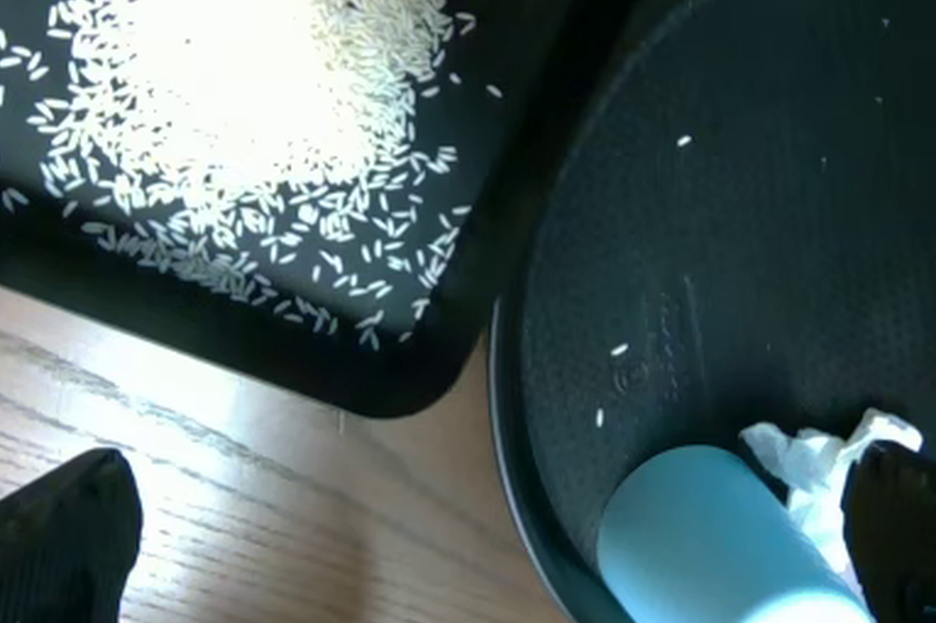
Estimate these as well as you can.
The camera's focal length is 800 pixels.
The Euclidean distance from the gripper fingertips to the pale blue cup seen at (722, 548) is 0.188 meters.
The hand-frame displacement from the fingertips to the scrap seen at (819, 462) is 0.129 meters right, 0.157 meters down and 0.166 meters forward.
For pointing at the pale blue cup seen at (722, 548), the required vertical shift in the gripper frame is down.
